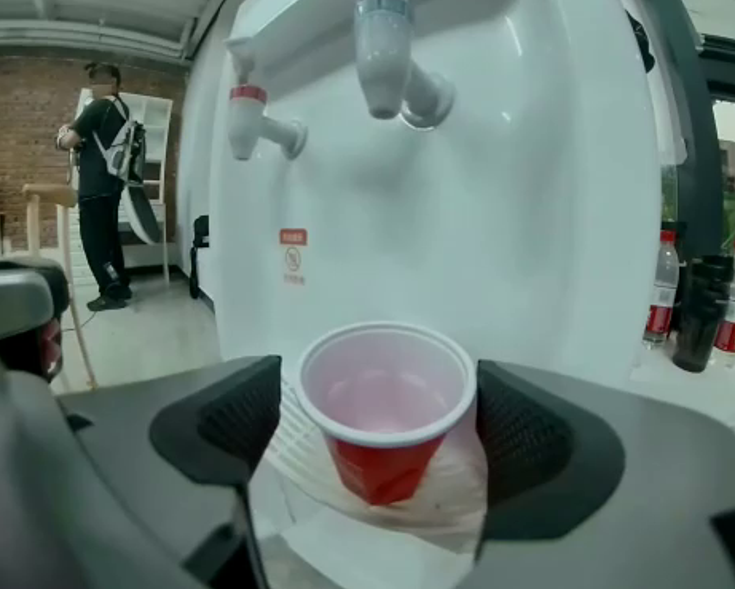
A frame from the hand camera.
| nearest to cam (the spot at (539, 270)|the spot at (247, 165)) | the spot at (539, 270) |
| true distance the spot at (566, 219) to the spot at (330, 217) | 0.134 m |
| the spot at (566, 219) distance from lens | 0.077 m |
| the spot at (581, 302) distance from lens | 0.082 m |
